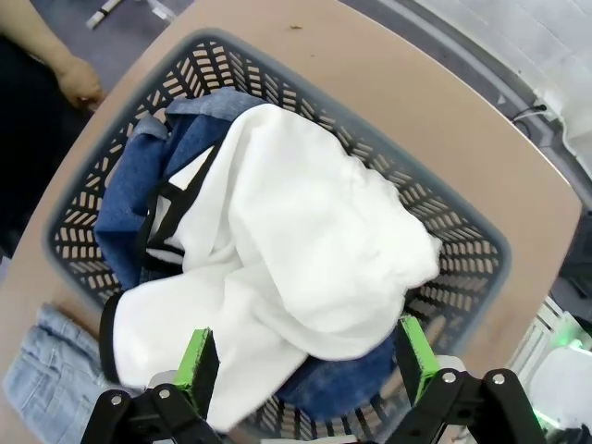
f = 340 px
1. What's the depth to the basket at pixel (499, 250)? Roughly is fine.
22 centimetres
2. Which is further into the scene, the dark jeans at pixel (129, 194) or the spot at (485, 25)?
the spot at (485, 25)
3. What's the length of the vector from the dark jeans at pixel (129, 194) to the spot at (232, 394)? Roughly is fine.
14 centimetres
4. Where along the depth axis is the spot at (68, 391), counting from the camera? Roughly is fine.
30 centimetres
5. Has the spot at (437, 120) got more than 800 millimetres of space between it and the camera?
no
